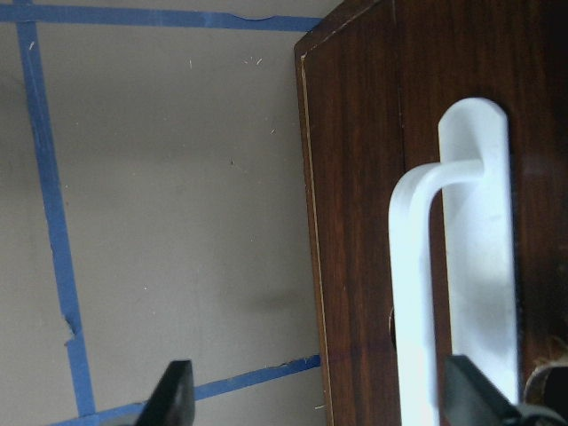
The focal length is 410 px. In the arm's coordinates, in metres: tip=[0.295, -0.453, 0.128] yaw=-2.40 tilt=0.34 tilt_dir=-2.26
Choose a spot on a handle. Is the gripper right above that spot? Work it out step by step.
Handle: pixel (472, 128)
Spot straight below the gripper: (240, 290)
Gap right in the picture ~ 0.046 m
Gap up in the picture ~ 0.088 m
Picture right, in the arm's axes = (cos(yaw), sin(yaw)) = (cos(-2.40), sin(-2.40)) = (-0.737, -0.675)
Picture up, in the arm's axes = (-sin(yaw), cos(yaw)) = (0.675, -0.737)
Move = gap right * picture right + gap up * picture up = 0.046 * (-0.737, -0.675) + 0.088 * (0.675, -0.737) = (0.025, -0.096) m
Target = tip + move = (0.295, -0.453) + (0.025, -0.096) = (0.320, -0.549) m
Distance to move = sqrt(0.025**2 + (-0.096)**2) = 0.099 m
Lined up (within 0.02 m)? 0.099 >= 0.02, so no
